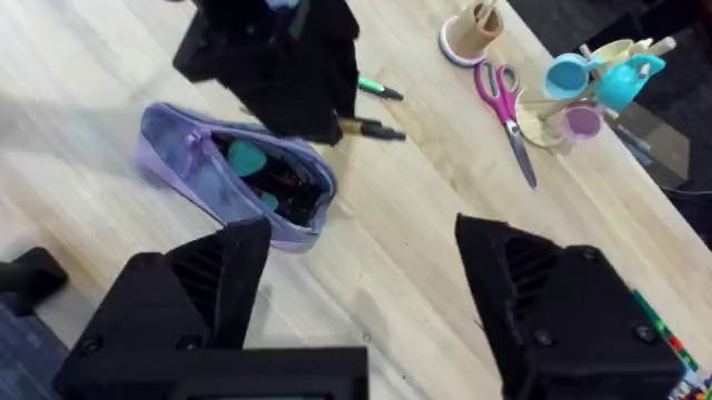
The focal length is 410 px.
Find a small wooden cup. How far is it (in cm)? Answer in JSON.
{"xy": [470, 35], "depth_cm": 57.1}
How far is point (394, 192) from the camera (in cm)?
54.2
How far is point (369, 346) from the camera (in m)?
0.489
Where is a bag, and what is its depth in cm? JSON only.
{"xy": [239, 183], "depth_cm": 38.5}
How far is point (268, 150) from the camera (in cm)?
45.2
